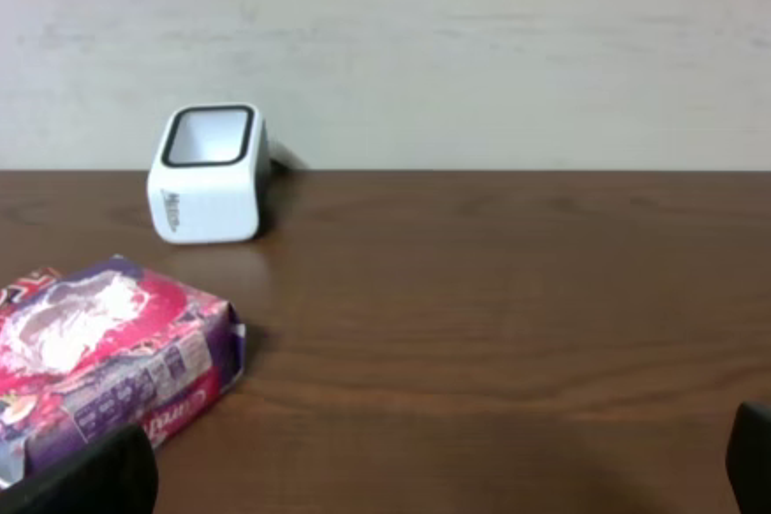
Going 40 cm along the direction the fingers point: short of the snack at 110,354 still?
Nope
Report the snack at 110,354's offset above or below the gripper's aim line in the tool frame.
8.9 cm down
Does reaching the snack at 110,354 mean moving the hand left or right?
Left
